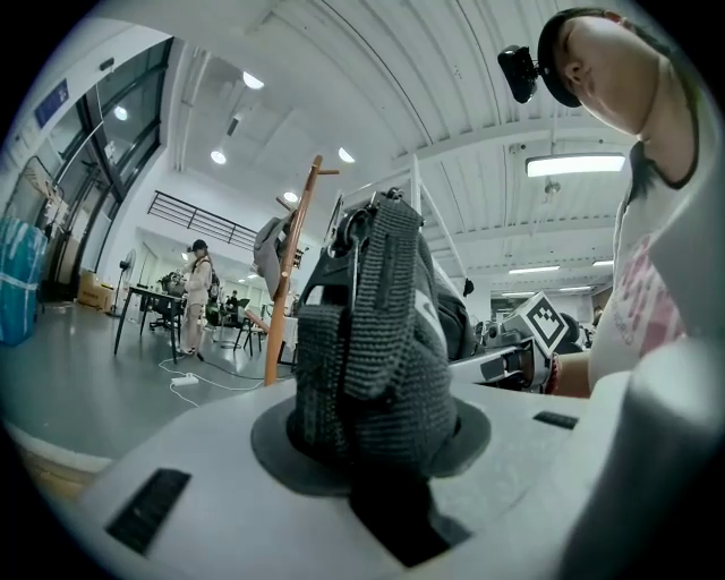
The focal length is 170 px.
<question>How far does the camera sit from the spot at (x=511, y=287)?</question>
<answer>around 3.99 m</answer>
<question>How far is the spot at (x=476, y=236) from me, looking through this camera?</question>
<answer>around 2.75 m</answer>
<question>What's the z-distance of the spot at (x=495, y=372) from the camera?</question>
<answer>around 0.15 m</answer>
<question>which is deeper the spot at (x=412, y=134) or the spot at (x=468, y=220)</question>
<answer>the spot at (x=468, y=220)</answer>
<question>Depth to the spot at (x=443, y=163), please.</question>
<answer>around 1.60 m</answer>
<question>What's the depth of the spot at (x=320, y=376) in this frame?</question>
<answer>around 0.06 m</answer>
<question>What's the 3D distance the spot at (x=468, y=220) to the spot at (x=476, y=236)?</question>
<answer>around 0.42 m</answer>
